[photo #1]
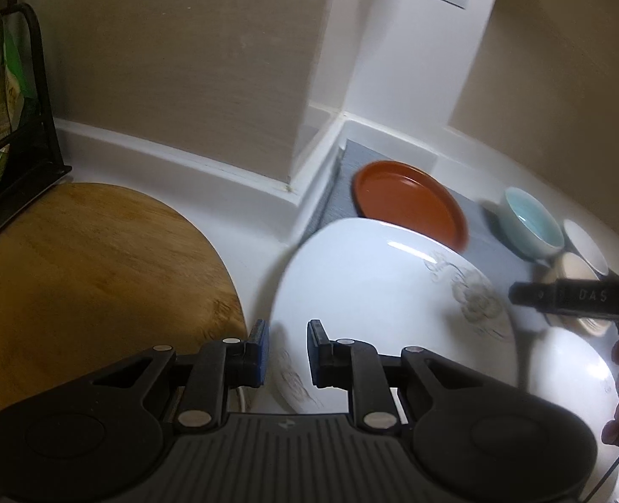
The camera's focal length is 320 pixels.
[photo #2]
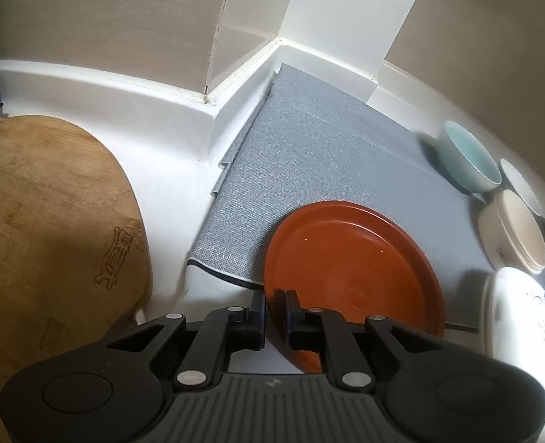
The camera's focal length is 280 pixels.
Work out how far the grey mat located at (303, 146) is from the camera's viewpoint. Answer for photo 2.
about 262 mm

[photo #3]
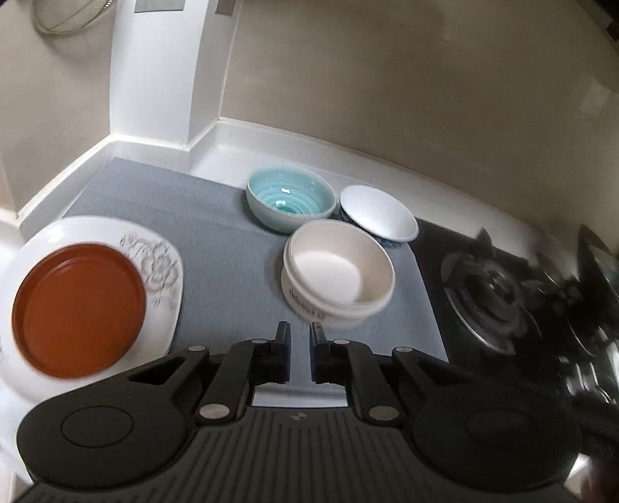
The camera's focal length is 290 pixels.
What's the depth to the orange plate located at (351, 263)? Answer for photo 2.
about 194 mm

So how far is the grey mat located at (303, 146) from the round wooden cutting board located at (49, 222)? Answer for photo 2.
about 224 mm

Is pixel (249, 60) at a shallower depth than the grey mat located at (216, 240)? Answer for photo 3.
no

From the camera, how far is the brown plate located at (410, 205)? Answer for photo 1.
about 373 mm

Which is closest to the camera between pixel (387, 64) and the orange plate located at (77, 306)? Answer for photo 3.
the orange plate located at (77, 306)

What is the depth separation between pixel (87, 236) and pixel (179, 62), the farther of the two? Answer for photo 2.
about 25 mm

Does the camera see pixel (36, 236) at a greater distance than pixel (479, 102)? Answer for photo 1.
no

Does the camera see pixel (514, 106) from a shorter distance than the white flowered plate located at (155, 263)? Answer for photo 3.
no

